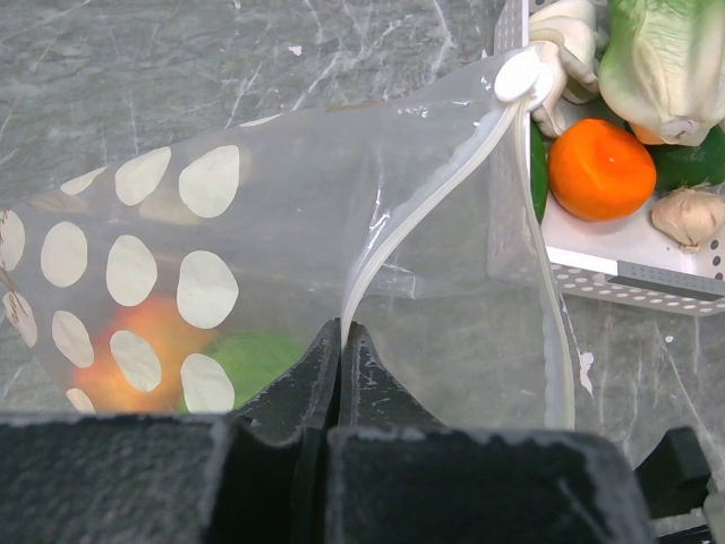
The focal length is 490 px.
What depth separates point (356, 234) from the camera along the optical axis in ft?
0.492

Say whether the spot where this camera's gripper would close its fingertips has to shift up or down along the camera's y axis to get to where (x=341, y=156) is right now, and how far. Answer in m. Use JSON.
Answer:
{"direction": "up", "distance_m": 0.054}

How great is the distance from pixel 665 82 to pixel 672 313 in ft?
0.613

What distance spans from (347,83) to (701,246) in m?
0.338

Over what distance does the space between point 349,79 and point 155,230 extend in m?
0.294

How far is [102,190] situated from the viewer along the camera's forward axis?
203 millimetres

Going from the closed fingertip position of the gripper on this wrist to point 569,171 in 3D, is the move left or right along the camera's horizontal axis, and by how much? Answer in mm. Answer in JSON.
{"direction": "right", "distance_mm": 165}

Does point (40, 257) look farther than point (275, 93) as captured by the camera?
No

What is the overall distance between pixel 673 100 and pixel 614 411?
22.6cm

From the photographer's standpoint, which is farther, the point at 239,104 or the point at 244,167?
the point at 239,104

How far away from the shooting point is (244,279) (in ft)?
0.565

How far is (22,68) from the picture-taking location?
0.382 meters

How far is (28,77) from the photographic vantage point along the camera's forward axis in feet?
1.250

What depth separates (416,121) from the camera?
0.480 feet

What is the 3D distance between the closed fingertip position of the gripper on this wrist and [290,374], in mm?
51

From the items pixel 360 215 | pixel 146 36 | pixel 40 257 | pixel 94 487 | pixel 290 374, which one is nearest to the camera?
pixel 94 487

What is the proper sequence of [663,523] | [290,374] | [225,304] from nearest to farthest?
[290,374] < [225,304] < [663,523]

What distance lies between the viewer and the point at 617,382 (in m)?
0.371

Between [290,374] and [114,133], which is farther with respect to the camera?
[114,133]

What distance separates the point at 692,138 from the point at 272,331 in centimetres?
33.8

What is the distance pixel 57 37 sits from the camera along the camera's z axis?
0.397m

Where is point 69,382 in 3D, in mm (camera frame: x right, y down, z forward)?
(-149, 56, 249)

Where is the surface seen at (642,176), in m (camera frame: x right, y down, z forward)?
(0.215, -0.074, 0.370)

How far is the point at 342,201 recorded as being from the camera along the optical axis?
152mm

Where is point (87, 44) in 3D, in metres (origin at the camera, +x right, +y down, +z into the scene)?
(-0.224, -0.185, 0.399)

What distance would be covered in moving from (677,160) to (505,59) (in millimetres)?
326

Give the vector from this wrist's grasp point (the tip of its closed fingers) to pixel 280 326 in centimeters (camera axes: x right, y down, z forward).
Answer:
(-2.5, 0.1, 2.2)
